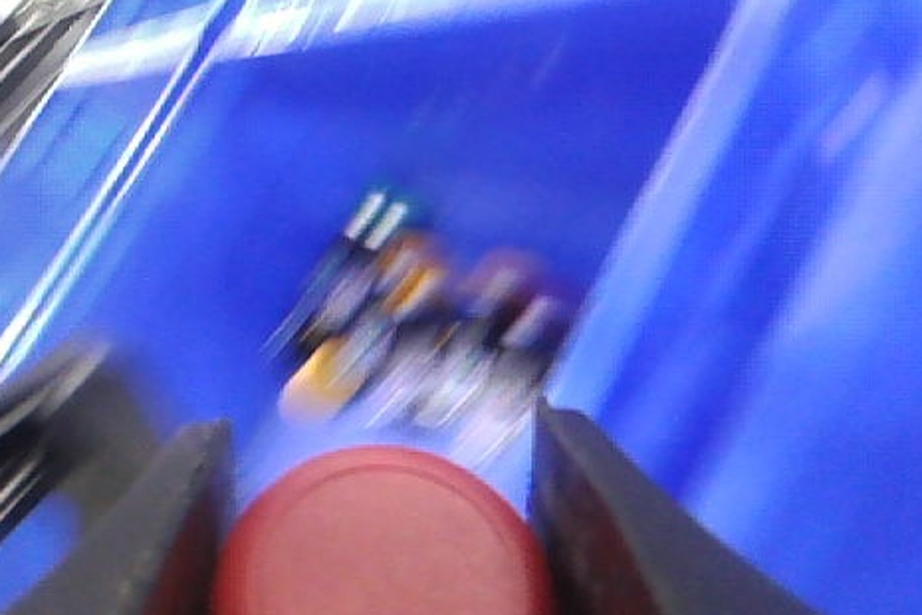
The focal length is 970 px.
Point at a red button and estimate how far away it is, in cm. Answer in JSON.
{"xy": [381, 594], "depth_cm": 9.8}
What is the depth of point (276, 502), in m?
0.11
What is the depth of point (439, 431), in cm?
44.8
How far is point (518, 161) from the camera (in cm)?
45.1
